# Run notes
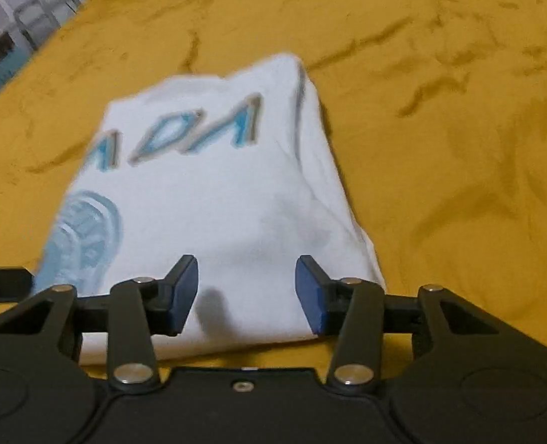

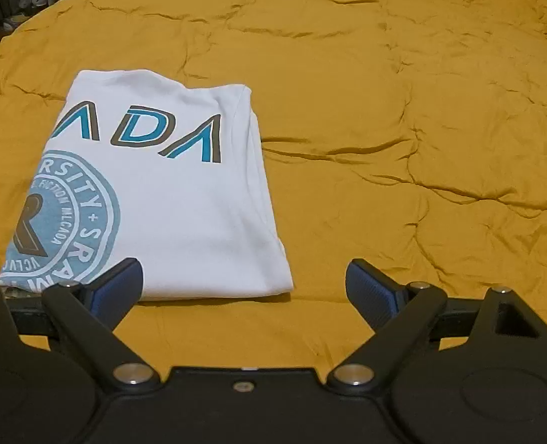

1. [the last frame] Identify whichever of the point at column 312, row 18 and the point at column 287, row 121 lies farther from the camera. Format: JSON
{"answer": "point at column 312, row 18"}
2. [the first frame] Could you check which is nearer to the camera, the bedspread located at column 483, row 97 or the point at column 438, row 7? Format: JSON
{"answer": "bedspread located at column 483, row 97"}
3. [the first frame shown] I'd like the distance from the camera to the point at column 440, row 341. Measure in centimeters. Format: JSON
{"answer_cm": 6.8}
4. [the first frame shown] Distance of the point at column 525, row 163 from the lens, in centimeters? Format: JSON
{"answer_cm": 18.0}
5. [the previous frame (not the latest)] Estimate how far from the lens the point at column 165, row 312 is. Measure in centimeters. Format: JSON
{"answer_cm": 9.4}
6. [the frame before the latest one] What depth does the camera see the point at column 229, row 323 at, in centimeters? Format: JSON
{"answer_cm": 15.9}
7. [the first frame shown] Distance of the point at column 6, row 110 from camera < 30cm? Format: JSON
{"answer": false}
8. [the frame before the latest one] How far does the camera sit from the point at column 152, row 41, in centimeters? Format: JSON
{"answer_cm": 57.7}
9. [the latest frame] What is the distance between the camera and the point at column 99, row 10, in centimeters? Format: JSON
{"answer_cm": 57.8}
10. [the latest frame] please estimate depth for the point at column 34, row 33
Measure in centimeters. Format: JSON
{"answer_cm": 50.5}
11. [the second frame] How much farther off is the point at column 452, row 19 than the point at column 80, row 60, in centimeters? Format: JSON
{"answer_cm": 30.0}
